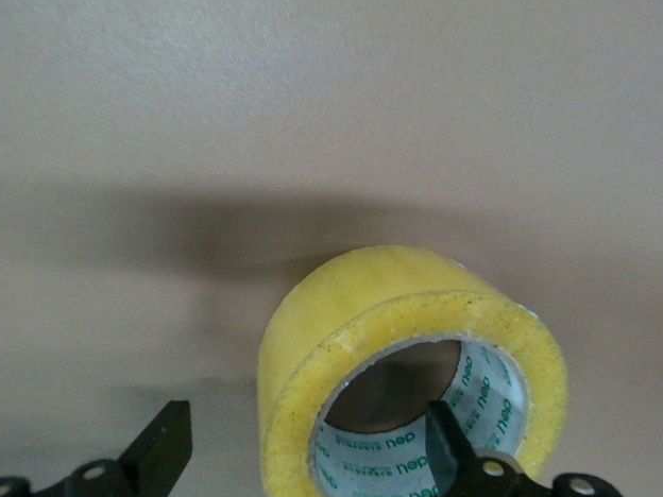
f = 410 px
From the lens, the tape roll at (411, 374) is about 177 millimeters away.
The depth of the point at (273, 255) is 149 millimeters.
distance from the tape roll at (411, 374) to the point at (421, 442) is roughly 30 millimeters
In the real scene, the point at (529, 209) and the point at (268, 376) are separated by 120 millimeters, point to point.
The picture puts the point at (291, 448) at a depth of 125 millimeters.
In this image, the point at (421, 442) is behind the point at (136, 88) by roughly 52 millimeters.
By my estimate, the point at (268, 376) is 134 millimeters from the camera.
The extra depth of the point at (529, 209) over the point at (252, 150) is 28 millimeters.
